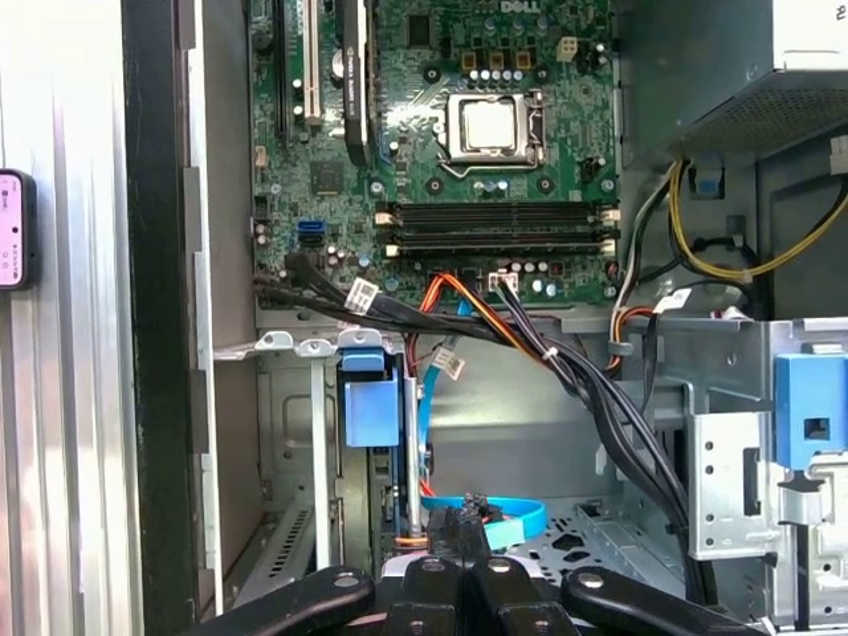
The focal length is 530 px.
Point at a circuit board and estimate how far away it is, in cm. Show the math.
Pixel: (440, 198)
Endpoints: (255, 153), (614, 153)
Span in the image = 614 − 255 = 359 px
True span ≈ 24.4 cm
Depth = focal length × true span ÷ span in the image = 530 × 24.4 ÷ 359 = 36.0 cm
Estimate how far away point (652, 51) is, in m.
0.322
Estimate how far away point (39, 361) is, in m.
0.358
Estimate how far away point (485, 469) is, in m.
0.377
